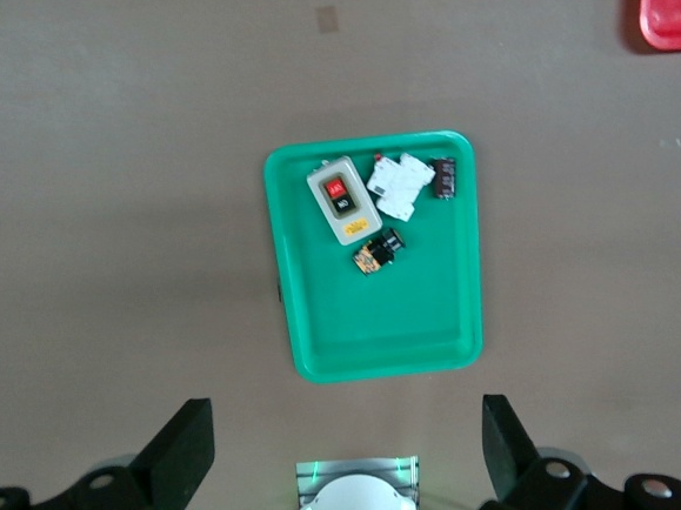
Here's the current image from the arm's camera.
Would a 190 millimeters slot accommodate the green tray seen at (405,319) widthwise?
[A] Yes [B] No
B

Let me know the depth of the green tray seen at (405,319).
[A] 650 millimeters [B] 1100 millimeters [C] 385 millimeters [D] 1859 millimeters
A

